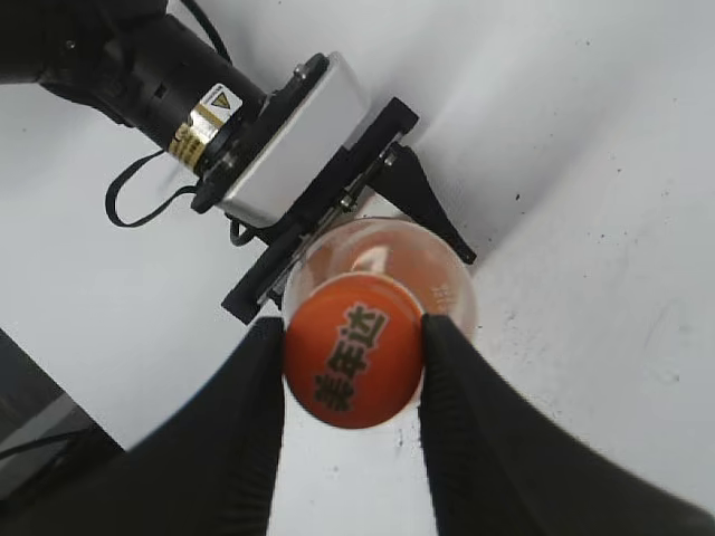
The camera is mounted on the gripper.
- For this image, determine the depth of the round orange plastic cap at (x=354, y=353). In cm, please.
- 10.4 cm
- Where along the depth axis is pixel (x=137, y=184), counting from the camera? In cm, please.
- 37.4 cm
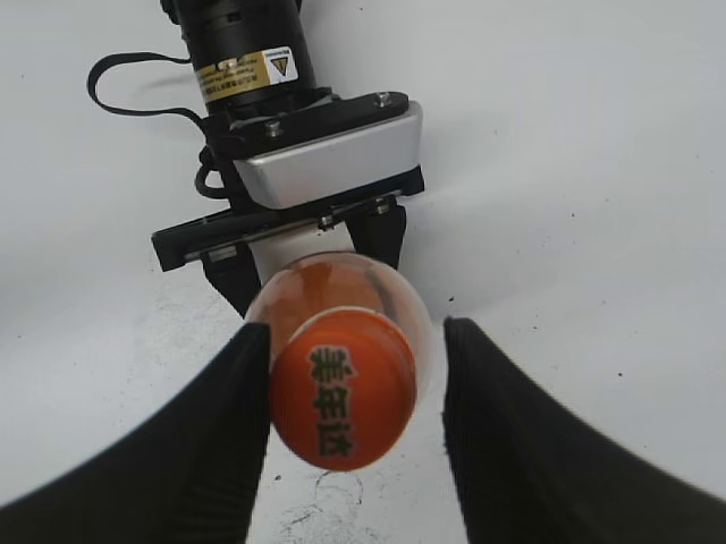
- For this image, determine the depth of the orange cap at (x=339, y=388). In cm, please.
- 10.6 cm
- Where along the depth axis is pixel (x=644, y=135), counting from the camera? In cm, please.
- 36.6 cm
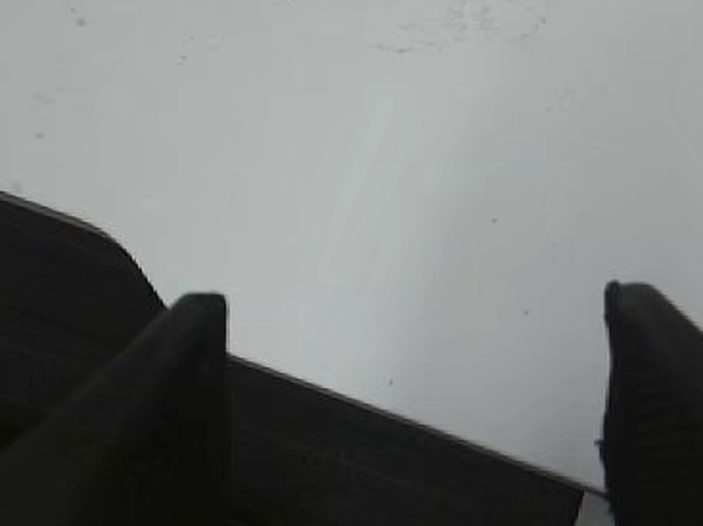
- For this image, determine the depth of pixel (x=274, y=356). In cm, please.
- 31.0 cm
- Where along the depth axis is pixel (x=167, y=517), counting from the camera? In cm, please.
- 9.8 cm
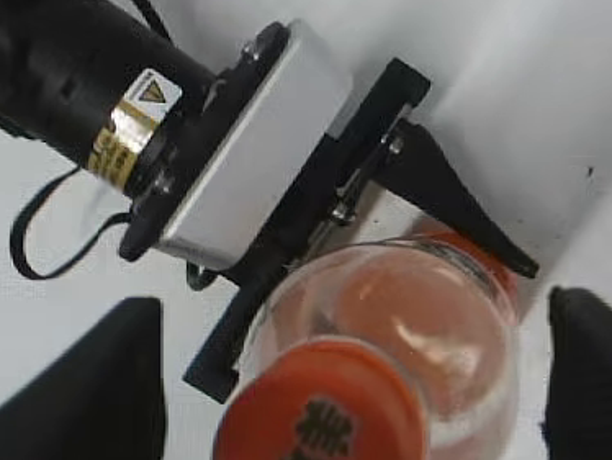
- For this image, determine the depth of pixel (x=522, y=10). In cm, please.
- 33.5 cm
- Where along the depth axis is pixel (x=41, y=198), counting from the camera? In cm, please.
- 34.8 cm
